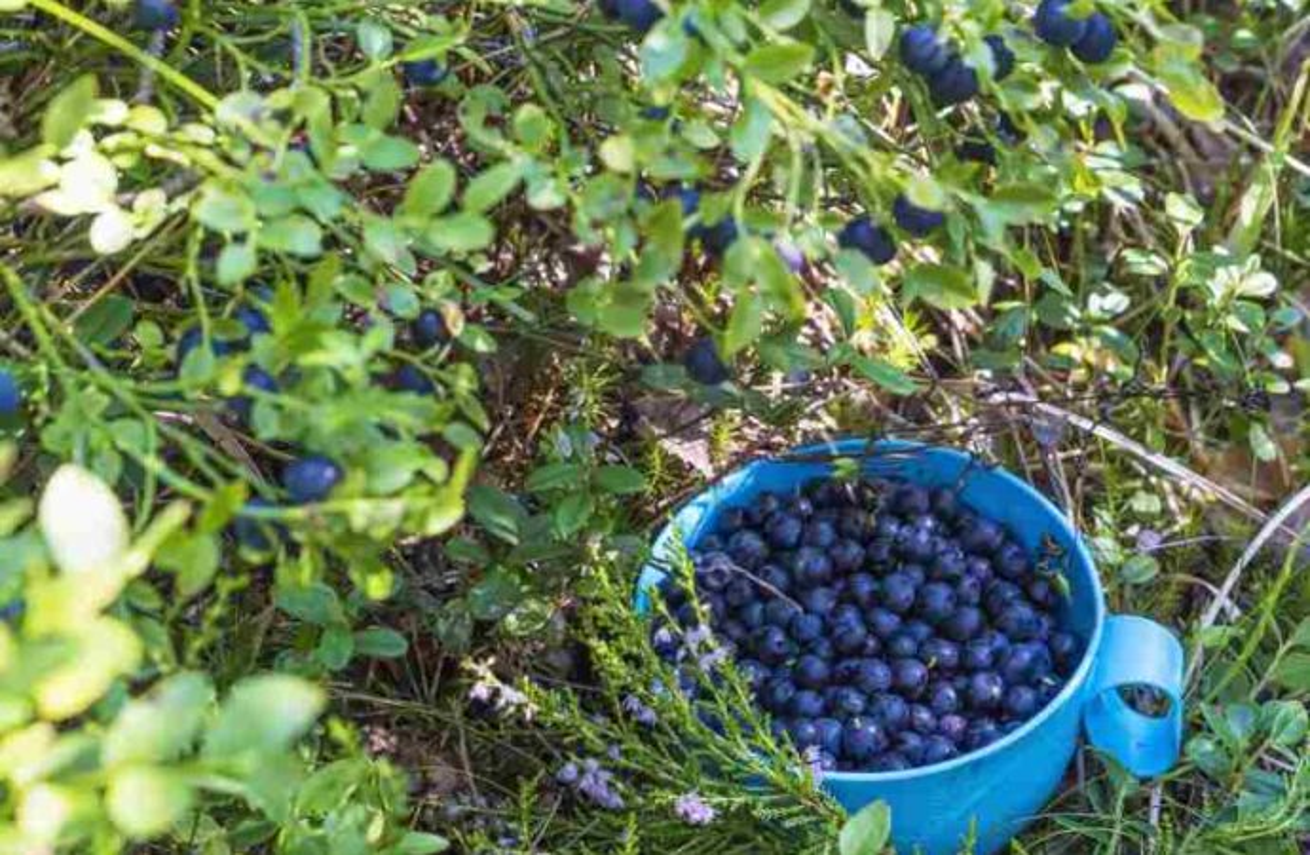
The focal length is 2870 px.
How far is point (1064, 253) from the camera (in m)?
0.800
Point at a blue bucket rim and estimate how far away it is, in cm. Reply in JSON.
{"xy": [1029, 494], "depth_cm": 71.0}
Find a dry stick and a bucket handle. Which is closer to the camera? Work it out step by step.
Dry stick: at (1140, 453), depth ~ 73.4 cm
Bucket handle: at (1136, 667), depth ~ 66.5 cm
Compare the depths: 66.5 < 73.4
Answer: bucket handle
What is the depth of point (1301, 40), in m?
0.842
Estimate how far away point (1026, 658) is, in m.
0.678
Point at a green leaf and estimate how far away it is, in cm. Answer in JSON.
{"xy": [264, 715], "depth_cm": 43.4}
